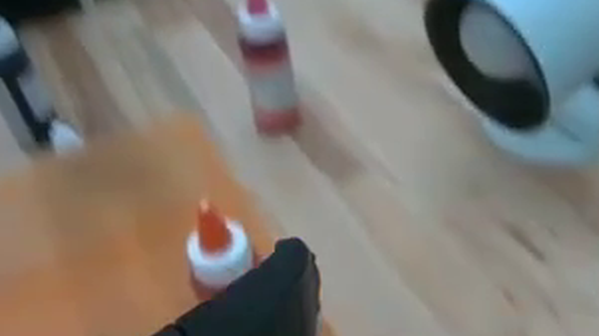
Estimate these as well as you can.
**Question:** please estimate depth for point (488, 32)
(Unit: inches) Number only.
**Answer:** 15.2

**Question:** Distance between point (54, 265) and point (488, 32) please
(Unit: inches) Number only.
**Answer:** 12.2

**Question:** Find the distance between point (558, 152) and point (92, 327). (Unit: inches) Number only.
**Answer:** 12.7

**Question:** Is point (114, 90) more remote from the camera than point (82, 291)?
**Answer:** Yes

**Question:** I want to know how far point (548, 233) is from the camera. (Unit: inches) Number only.
**Answer:** 15.8

**Question:** Point (54, 265) is how far from the camera (inches)? Number only.
**Answer:** 17.3

**Question:** How far back from the lens is point (92, 327) (inches)? Number only.
**Answer:** 15.8

